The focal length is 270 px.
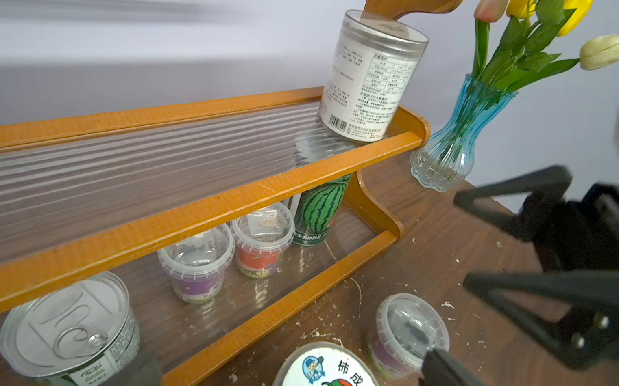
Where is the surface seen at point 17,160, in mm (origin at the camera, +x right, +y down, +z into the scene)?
(-203, -21, 176)

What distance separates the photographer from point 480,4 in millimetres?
411

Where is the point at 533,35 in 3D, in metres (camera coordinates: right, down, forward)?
(0.291, -0.193, 0.396)

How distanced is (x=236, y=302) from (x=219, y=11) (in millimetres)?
453

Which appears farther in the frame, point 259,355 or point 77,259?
point 259,355

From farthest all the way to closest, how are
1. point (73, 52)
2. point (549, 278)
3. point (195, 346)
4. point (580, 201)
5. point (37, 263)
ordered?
point (73, 52) > point (195, 346) > point (580, 201) > point (549, 278) > point (37, 263)

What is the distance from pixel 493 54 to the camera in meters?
0.473

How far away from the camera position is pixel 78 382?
0.562 ft

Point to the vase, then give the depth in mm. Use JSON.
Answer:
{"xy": [448, 146], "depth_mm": 546}

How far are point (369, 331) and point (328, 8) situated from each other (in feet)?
2.061

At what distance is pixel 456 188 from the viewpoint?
60.8cm

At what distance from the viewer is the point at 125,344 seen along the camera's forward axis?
19.6cm

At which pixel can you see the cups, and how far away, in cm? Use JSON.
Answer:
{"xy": [197, 259], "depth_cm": 24.3}

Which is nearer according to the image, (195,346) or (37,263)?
(37,263)

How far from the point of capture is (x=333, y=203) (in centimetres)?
32.8

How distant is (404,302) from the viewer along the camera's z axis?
11.32 inches

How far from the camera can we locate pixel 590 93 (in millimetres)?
512

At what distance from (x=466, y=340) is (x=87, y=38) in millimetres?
631

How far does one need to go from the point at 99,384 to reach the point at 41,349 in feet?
0.163

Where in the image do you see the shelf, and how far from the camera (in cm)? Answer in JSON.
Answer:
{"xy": [157, 230], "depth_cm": 15.7}
